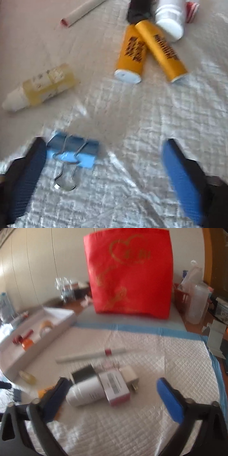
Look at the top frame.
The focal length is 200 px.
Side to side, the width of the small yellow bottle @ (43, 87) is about 2.1 cm.
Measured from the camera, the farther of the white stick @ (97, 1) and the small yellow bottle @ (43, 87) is the white stick.
